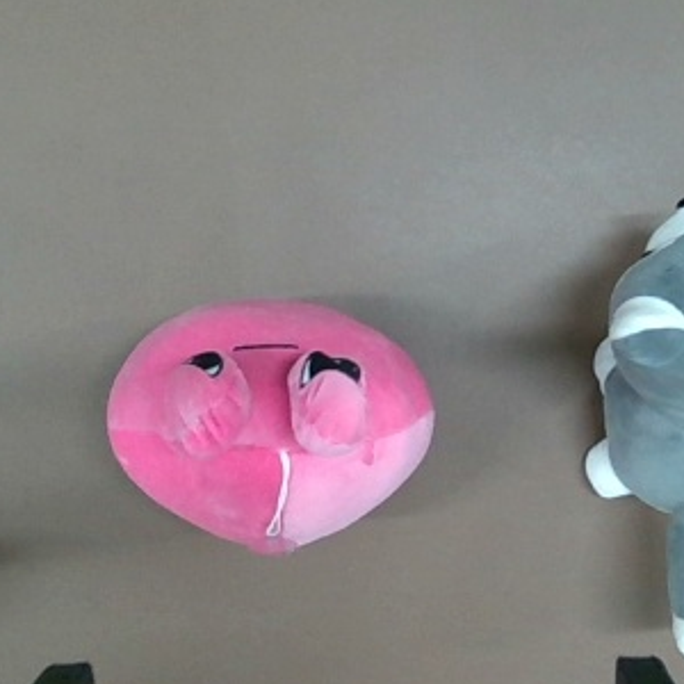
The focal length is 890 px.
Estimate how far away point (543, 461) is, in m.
0.61
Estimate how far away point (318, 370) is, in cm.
43.3
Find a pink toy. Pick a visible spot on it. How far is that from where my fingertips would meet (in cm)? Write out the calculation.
Where the fingertips would meet: pixel (357, 676), depth ~ 16.4 cm
Pink toy: pixel (267, 420), depth ~ 44.5 cm
Forward = object depth - fingertip depth = 44.5 - 16.4 = 28.1 cm
Right of the fingertips ~ -6.4 cm
Down from the fingertips ~ -2.7 cm
Straight-line distance = sqrt(forward**2 + right**2 + down**2) = sqrt(28.1**2 + (-6.4)**2 + (-2.7)**2) = 28.9 cm
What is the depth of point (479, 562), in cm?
62.0
